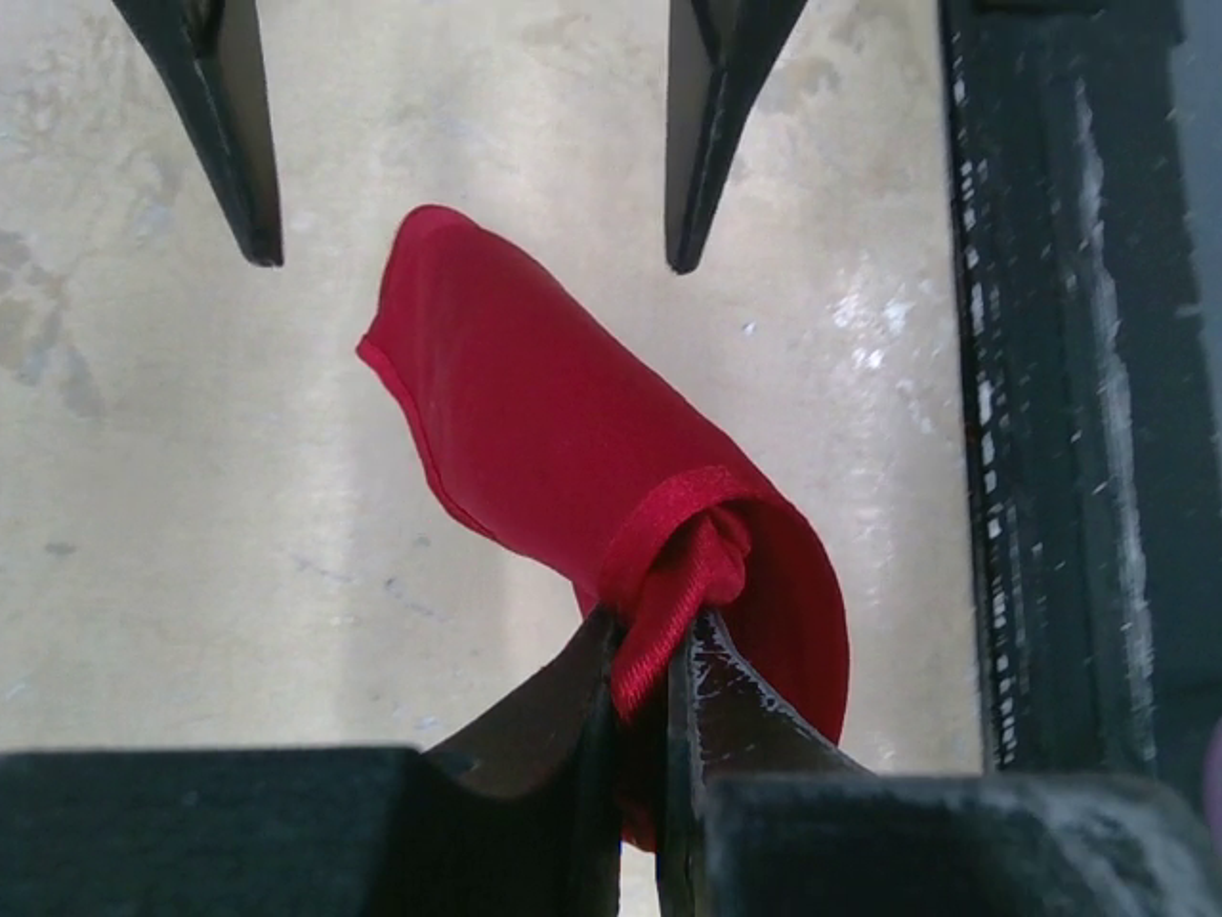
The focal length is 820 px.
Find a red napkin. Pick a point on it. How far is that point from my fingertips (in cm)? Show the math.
Where the fingertips would meet: pixel (660, 605), depth ≈ 14.8 cm
Red napkin: pixel (581, 467), depth ≈ 13.4 cm
Ahead = object depth - fingertip depth = 13.4 - 14.8 = -1.4 cm
Right of the fingertips ≈ -1.2 cm
Down from the fingertips ≈ -2.5 cm
Straight-line distance = sqrt(ahead^2 + right^2 + down^2) = sqrt((-1.4)^2 + (-1.2)^2 + (-2.5)^2) = 3.1 cm
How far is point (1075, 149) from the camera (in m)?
0.399
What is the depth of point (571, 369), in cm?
15.3
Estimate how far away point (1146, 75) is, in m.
0.412
